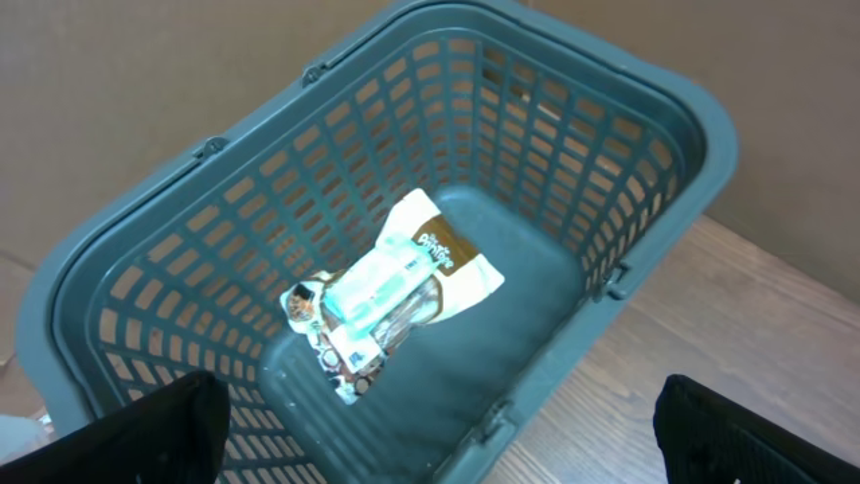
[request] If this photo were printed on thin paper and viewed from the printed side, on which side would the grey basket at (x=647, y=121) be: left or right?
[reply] Right
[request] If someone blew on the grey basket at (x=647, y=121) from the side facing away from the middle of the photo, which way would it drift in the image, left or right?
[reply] Left
